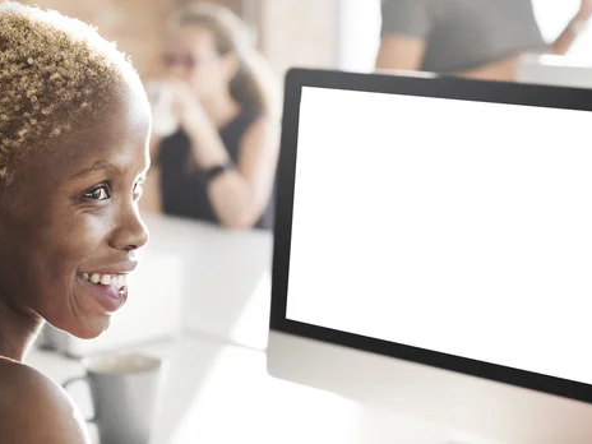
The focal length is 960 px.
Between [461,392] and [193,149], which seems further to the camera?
[193,149]

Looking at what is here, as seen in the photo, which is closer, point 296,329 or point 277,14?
point 296,329

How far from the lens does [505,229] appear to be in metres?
0.88

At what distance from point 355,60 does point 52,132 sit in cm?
287

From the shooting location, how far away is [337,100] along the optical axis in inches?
38.0

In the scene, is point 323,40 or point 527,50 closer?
point 527,50

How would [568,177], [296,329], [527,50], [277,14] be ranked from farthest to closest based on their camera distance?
[277,14] → [527,50] → [296,329] → [568,177]

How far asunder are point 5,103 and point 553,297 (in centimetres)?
50

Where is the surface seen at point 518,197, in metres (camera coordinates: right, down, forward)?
(0.20, -0.02, 0.88)

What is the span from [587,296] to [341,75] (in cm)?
32

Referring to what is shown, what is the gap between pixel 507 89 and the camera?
0.88 metres

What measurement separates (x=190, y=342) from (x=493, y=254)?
0.62 metres

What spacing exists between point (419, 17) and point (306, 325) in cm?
108

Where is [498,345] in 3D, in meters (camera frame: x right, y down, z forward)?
(0.19, 0.11, 0.90)

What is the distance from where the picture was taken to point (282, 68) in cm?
340

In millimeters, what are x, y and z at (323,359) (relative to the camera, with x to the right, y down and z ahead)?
(28, 142, 997)

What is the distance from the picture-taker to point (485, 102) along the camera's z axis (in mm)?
890

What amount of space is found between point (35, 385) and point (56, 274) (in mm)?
115

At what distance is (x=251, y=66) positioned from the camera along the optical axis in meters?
2.75

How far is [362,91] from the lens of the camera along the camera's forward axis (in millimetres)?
950

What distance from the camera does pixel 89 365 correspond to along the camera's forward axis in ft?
3.35

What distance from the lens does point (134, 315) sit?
138 cm

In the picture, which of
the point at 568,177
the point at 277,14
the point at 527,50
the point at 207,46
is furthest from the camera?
the point at 277,14
